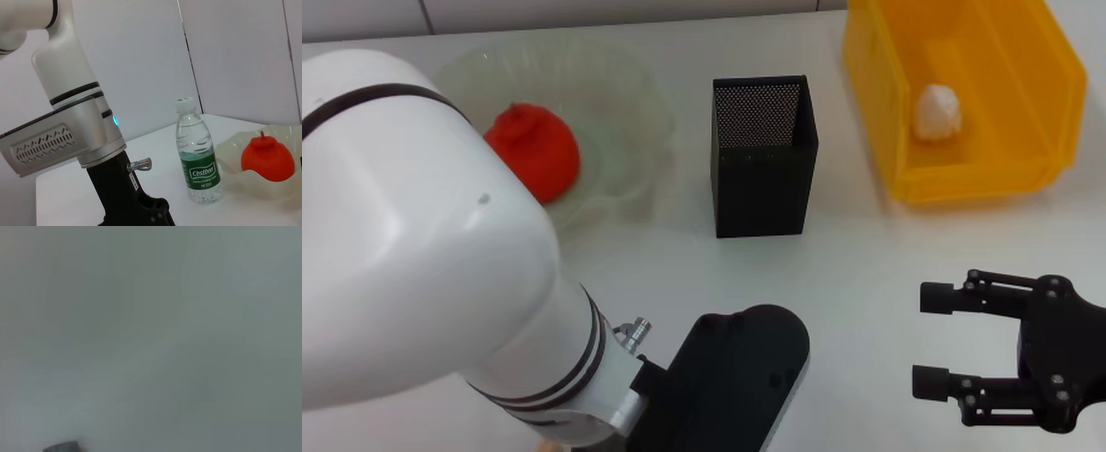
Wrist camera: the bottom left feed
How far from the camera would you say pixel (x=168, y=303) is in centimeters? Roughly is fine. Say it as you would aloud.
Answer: Twenty-one centimetres.
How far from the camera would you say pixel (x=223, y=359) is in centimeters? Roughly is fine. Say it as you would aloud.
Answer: Twenty centimetres.
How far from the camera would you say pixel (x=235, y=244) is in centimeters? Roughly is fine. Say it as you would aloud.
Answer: Twenty-one centimetres.
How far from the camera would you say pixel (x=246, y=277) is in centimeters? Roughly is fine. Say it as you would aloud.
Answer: Twenty centimetres.
